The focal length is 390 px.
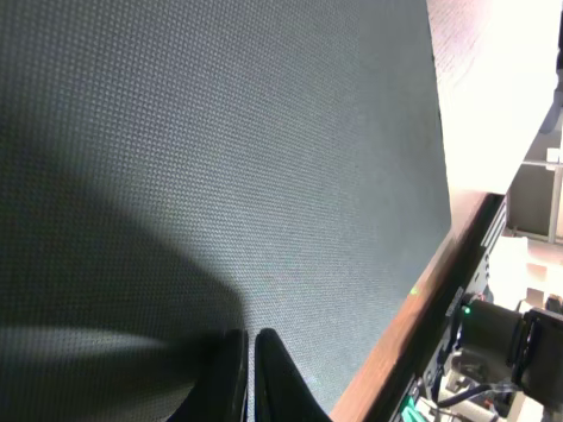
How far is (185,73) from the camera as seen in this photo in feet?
0.22

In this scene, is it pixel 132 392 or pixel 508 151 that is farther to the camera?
pixel 508 151

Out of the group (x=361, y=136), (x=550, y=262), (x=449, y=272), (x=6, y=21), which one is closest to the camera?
(x=6, y=21)

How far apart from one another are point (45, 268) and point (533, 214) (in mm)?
4268

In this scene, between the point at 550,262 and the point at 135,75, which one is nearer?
the point at 135,75

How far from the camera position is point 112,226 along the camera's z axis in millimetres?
62

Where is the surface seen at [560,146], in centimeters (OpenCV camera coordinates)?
(228.3, -53.0, 337.2)

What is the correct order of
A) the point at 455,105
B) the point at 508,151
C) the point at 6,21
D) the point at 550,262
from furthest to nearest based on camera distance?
the point at 550,262
the point at 508,151
the point at 455,105
the point at 6,21

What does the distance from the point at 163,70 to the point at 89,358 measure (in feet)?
0.17

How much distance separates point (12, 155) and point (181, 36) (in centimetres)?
3.4

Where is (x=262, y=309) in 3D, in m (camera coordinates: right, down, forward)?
(-0.005, 0.025, 0.096)

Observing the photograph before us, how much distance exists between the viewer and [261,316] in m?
0.10

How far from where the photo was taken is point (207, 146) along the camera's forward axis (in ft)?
0.24

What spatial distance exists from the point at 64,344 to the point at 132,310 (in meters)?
0.01

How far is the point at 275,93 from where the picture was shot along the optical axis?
85 millimetres

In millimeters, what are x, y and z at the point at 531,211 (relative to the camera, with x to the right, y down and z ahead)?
(2236, 0, 3662)

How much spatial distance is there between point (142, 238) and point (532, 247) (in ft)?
13.87

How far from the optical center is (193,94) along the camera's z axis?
0.07m

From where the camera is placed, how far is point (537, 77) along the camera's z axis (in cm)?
67.3

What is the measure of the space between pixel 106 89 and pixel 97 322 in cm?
3.9

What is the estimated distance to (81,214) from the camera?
0.06 m

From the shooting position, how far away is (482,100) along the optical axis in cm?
47.8
